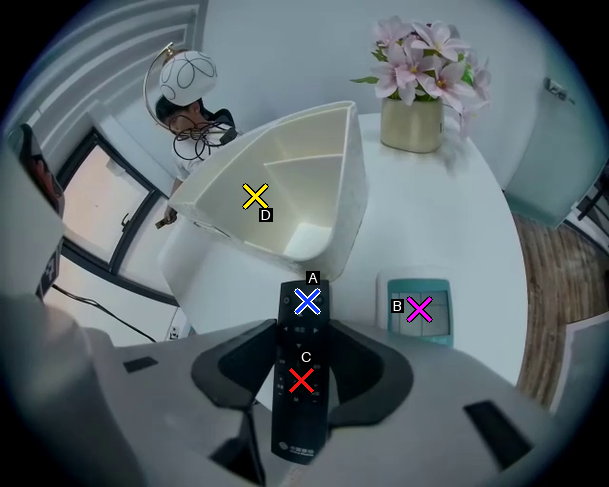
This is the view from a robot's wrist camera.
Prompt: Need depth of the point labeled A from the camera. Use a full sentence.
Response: Measured from the camera, the point labeled A is 4.0 in away.

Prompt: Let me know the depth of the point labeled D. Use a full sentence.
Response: The scene depth at the point labeled D is 4.5 in.

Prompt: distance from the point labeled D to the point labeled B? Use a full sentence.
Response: The Euclidean distance from the point labeled D to the point labeled B measures 6.1 in.

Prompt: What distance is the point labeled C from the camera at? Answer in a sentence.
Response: The camera's distance to the point labeled C comes out to 3.5 in.

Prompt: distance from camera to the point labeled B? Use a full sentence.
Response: From the viewpoint of this photo, the point labeled B is 3.2 in away.

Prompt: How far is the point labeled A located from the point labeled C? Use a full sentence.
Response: Measured point to point, the point labeled A and the point labeled C are 2.6 in apart.

